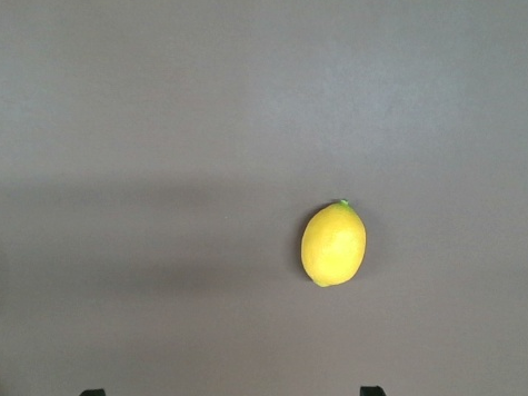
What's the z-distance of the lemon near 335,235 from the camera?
43.0 cm
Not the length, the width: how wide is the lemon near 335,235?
7.0 cm
